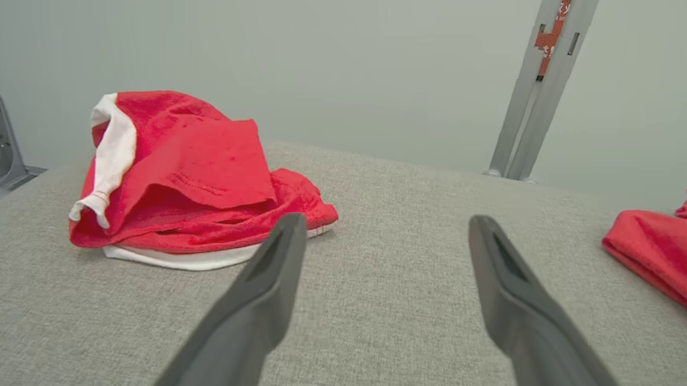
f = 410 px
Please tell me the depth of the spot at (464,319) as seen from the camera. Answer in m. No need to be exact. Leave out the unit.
0.25
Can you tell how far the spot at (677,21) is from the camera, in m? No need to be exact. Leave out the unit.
0.58
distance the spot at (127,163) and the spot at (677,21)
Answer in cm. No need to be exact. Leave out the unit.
76
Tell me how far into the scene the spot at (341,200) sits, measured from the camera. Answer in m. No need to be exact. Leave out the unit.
0.36
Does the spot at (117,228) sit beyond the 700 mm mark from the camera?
no
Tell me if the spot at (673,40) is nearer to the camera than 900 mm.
yes
